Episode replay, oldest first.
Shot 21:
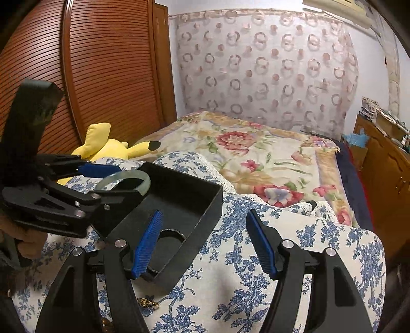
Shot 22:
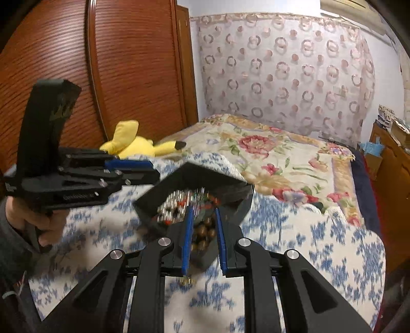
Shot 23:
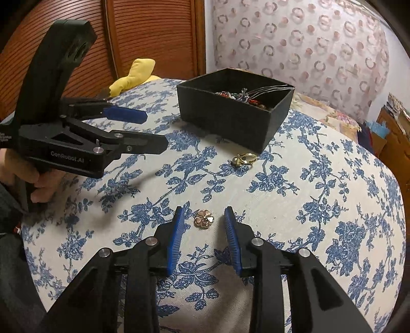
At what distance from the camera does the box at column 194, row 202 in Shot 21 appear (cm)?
It's 21.3 centimetres away.
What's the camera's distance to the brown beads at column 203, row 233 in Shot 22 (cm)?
It's 19.7 centimetres away.
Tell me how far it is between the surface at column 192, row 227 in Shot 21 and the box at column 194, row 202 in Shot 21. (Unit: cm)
Approximately 3.3 centimetres.
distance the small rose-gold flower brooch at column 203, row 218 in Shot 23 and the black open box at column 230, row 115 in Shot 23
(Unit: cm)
That's roughly 11.0 centimetres.
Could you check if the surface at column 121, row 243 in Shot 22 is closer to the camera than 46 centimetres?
yes
